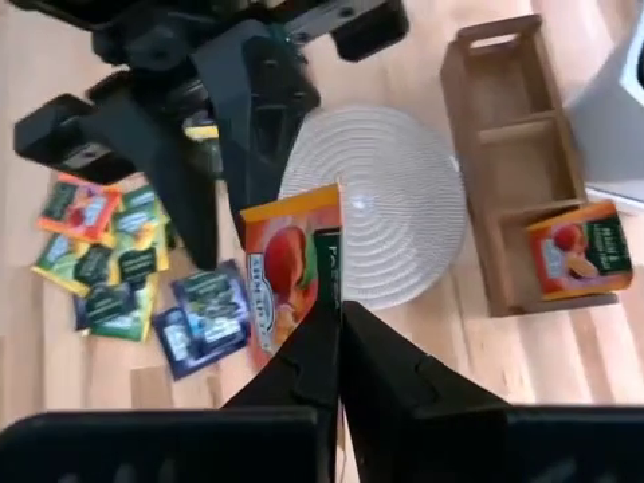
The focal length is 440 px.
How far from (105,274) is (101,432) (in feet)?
1.39

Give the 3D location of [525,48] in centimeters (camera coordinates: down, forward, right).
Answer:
(-17.1, 39.0, 18.0)

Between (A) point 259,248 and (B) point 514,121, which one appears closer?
(A) point 259,248

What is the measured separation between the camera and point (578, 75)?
1.378ft

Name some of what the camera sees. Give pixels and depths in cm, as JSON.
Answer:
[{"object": "round woven mat", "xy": [381, 201], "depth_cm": 40.5}, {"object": "orange tea sachet", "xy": [293, 269], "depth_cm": 11.8}]

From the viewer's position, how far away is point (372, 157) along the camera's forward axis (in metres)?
0.41

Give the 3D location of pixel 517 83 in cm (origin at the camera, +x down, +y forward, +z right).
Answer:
(-14.7, 41.0, 18.1)

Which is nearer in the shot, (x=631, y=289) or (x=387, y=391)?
(x=387, y=391)

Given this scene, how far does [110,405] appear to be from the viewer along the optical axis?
38.9 cm

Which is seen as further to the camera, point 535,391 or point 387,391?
point 535,391

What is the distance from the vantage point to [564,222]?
1.138 ft

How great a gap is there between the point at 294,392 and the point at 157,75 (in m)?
0.17

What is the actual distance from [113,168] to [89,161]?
0.049 feet

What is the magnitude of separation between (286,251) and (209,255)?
54mm

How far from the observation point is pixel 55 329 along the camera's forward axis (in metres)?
0.41

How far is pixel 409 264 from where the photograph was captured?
0.39 metres

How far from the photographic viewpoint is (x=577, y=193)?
1.134 feet

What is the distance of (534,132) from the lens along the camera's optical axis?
1.247ft
